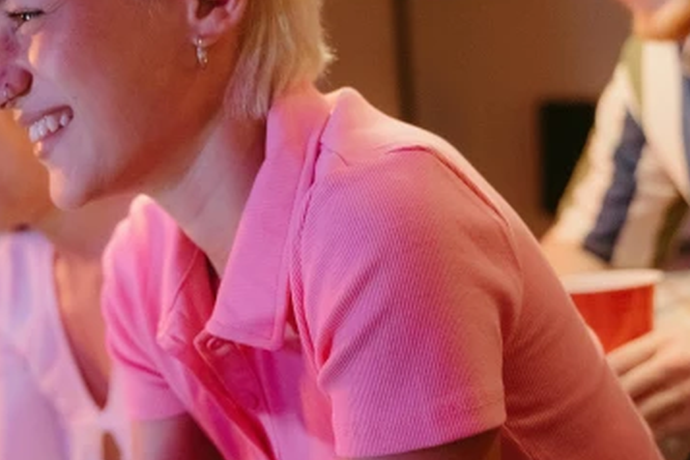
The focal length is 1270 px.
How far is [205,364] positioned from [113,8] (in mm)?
231

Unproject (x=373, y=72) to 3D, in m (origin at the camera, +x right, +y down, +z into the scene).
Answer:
(0.04, -0.19, 1.57)

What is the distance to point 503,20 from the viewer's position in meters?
1.87

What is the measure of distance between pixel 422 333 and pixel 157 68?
22 centimetres

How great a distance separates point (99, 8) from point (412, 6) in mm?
920

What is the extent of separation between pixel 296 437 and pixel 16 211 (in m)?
0.41

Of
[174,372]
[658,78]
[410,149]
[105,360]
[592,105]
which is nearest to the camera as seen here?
[410,149]

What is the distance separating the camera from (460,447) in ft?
2.13

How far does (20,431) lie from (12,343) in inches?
3.2

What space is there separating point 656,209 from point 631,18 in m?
0.22

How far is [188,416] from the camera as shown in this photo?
0.89m

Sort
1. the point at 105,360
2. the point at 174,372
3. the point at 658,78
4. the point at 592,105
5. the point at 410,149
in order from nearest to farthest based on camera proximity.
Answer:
the point at 410,149, the point at 174,372, the point at 105,360, the point at 658,78, the point at 592,105

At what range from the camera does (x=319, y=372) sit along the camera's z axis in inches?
26.9

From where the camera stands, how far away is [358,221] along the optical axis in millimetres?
658

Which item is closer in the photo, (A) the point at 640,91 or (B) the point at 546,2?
(A) the point at 640,91

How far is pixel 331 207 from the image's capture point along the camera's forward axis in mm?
672

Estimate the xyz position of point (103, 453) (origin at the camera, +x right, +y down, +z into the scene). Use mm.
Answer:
(-207, 191, 1090)

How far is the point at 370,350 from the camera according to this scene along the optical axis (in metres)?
0.65

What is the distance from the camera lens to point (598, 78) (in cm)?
166

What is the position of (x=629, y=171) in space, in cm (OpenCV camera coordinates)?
(31, -7, 144)

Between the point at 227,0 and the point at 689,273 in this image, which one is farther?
the point at 689,273

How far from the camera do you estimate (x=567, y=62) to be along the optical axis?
173 centimetres

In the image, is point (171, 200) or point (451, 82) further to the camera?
point (451, 82)
